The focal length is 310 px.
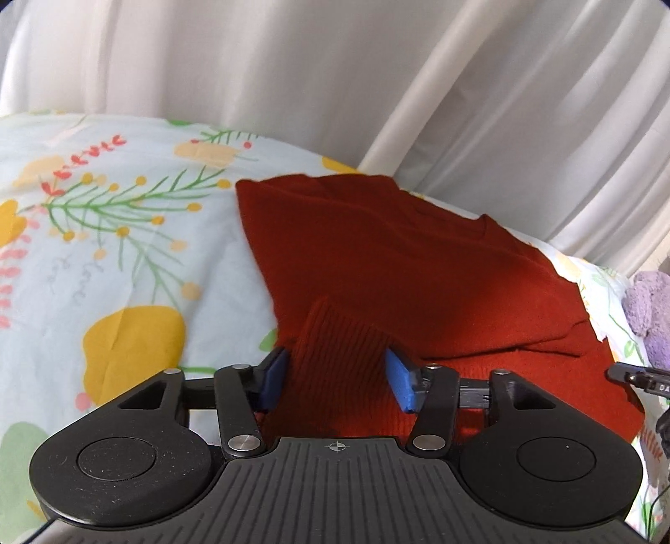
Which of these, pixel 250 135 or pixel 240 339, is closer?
pixel 240 339

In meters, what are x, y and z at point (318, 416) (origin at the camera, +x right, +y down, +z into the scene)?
(-0.010, 0.069, 0.145)

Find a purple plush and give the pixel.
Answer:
(648,309)

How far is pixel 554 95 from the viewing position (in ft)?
1.12

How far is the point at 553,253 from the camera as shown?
0.49 meters

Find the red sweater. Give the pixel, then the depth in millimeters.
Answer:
(418, 260), 278 millimeters

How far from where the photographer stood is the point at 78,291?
0.497 ft

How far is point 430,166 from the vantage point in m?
0.46

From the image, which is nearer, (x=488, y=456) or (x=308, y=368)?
(x=488, y=456)

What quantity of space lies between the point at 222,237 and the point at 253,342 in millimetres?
92

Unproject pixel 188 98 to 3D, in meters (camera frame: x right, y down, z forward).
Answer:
(-0.190, -0.228, 0.316)

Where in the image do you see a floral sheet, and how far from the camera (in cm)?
(104,260), 17.4 cm

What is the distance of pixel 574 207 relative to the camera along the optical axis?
52.4cm

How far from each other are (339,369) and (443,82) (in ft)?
1.14

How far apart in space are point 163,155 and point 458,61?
0.35 m

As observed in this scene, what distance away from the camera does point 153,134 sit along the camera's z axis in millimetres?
280

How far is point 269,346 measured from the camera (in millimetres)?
189

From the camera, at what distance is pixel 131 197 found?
0.22m

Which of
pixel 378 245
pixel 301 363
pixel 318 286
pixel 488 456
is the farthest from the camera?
pixel 378 245

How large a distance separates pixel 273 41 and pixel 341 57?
8.2 centimetres
